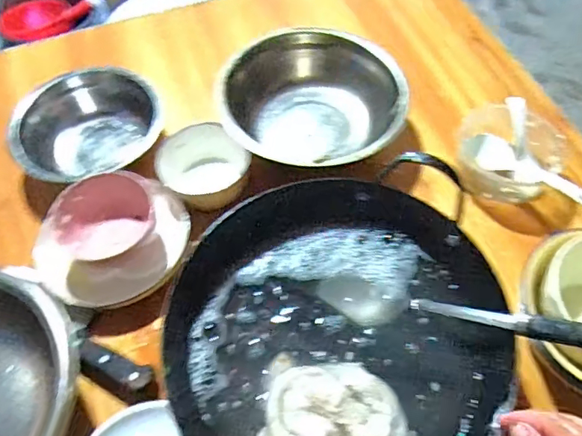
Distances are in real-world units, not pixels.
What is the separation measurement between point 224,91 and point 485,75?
435mm

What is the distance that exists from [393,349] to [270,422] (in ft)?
0.480

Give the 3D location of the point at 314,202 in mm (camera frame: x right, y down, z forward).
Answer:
(29, -18, 613)

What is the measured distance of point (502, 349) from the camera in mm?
518

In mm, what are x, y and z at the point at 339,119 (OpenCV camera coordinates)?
(72, -146, 761)

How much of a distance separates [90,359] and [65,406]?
7.2 cm

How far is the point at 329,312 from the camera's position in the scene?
1.859ft

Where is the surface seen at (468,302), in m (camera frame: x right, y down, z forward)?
(0.194, 0.093, 0.552)

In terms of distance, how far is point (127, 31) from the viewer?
3.008 feet

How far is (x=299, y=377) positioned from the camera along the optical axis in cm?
52.5

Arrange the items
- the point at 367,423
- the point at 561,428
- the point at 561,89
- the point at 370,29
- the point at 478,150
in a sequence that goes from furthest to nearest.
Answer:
the point at 561,89 > the point at 370,29 > the point at 478,150 > the point at 367,423 > the point at 561,428

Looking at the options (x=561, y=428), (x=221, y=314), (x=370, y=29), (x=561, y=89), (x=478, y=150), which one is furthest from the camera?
(x=561, y=89)

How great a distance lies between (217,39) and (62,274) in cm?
48.2

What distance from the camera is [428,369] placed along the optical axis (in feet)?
1.741

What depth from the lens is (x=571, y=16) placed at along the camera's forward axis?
6.732 ft

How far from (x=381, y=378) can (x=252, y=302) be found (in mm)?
159

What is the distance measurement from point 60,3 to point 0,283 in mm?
1284

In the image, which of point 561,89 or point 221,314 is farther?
point 561,89

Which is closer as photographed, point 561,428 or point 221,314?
point 561,428

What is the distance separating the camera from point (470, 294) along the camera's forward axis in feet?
1.827

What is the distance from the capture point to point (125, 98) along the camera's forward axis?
2.395 ft

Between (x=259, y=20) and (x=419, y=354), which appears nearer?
(x=419, y=354)

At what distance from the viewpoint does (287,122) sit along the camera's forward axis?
75.7 centimetres
